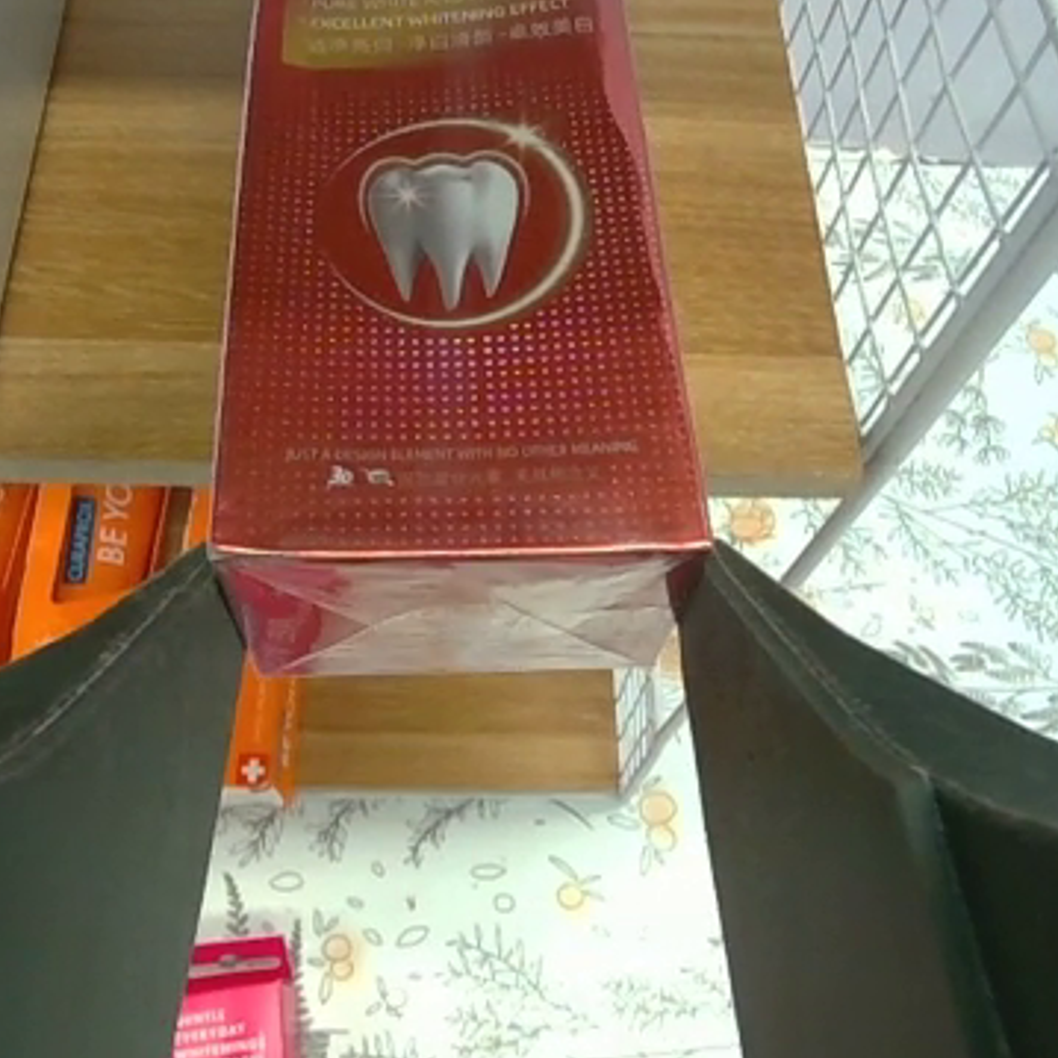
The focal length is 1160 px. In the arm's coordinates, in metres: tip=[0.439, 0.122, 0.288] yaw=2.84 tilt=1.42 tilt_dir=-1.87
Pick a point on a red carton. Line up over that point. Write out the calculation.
Red carton: pixel (461, 467)
Going straight down, the gripper lands at: (461, 568)
Gap right in the image ≈ -0.001 m
Gap up in the image ≈ 0.003 m
Image right, in the arm's axes = (cos(yaw), sin(yaw)) = (cos(2.84), sin(2.84)) = (-0.955, 0.297)
Image up, in the arm's axes = (-sin(yaw), cos(yaw)) = (-0.297, -0.955)
Move = gap right × image right + gap up × image up = -0.001 × (-0.955, 0.297) + 0.003 × (-0.297, -0.955) = (0.000, -0.003) m
Target = tip + move = (0.439, 0.122) + (0.000, -0.003) = (0.439, 0.119) m
Length of the move = √(0.000² + (-0.003)²) = 0.003 m
Already lined up (within 0.02 m)? 0.003 < 0.02, so yes
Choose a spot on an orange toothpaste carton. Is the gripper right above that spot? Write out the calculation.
Orange toothpaste carton: pixel (95, 540)
Going straight down, the gripper lands at: (461, 568)
Gap right in the image ≈ -0.119 m
Gap up in the image ≈ 0.106 m
Image right, in the arm's axes = (cos(yaw), sin(yaw)) = (cos(2.84), sin(2.84)) = (-0.955, 0.297)
Image up, in the arm's axes = (-sin(yaw), cos(yaw)) = (-0.297, -0.955)
Move = gap right × image right + gap up × image up = -0.119 × (-0.955, 0.297) + 0.106 × (-0.297, -0.955) = (0.082, -0.137) m
Target = tip + move = (0.439, 0.122) + (0.082, -0.137) = (0.521, -0.015) m
Length of the move = √(0.082² + (-0.137)²) = 0.160 m
Lined up (within 0.02 m)? 0.160 ≥ 0.02, so no
